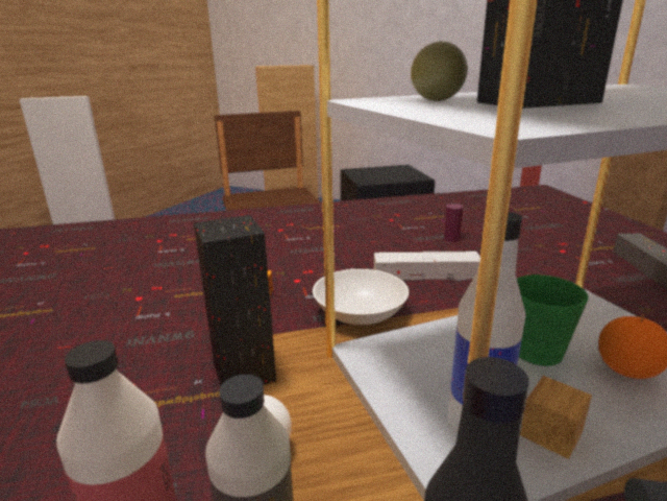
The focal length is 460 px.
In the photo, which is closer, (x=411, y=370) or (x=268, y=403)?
(x=268, y=403)

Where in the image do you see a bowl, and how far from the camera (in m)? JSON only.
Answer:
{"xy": [364, 295], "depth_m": 0.770}

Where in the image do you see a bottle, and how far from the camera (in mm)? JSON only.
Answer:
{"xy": [248, 447], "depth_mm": 311}

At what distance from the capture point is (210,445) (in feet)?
1.074

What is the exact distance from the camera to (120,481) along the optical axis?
0.308 m

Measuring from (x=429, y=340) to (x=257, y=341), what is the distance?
0.238 meters

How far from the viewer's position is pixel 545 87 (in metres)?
0.392

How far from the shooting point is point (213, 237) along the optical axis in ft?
1.607

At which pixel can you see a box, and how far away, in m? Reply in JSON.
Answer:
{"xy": [663, 265], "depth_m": 0.795}

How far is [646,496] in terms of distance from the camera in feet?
0.942

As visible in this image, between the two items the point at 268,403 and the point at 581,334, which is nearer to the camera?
the point at 268,403

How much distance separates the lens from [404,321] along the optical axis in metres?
0.706

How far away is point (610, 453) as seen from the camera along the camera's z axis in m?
0.449

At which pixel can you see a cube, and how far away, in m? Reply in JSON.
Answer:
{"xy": [554, 415], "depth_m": 0.439}

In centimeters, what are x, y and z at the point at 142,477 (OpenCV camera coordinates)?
(-13.3, 15.8, 31.9)

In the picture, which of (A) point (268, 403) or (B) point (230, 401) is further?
(A) point (268, 403)

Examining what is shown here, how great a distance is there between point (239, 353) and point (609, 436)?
0.406m

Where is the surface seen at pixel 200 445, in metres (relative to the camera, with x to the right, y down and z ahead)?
(-0.142, 0.208, 0.489)

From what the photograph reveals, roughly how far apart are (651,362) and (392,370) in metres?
0.290

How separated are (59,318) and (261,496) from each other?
0.571 metres

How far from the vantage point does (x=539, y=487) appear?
0.415 metres
